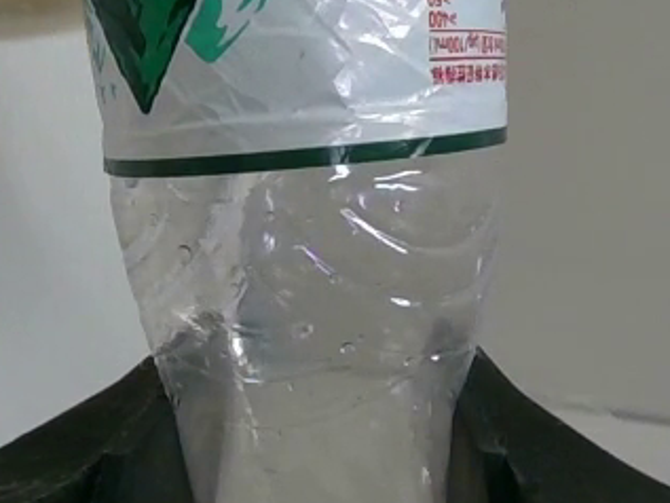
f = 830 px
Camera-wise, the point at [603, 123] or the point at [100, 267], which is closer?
the point at [603, 123]
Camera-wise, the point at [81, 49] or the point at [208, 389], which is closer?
the point at [208, 389]
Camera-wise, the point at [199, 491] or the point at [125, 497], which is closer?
the point at [125, 497]
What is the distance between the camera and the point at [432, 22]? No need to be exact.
9cm
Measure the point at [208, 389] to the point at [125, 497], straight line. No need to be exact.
2cm
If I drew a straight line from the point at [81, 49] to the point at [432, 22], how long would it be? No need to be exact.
55cm
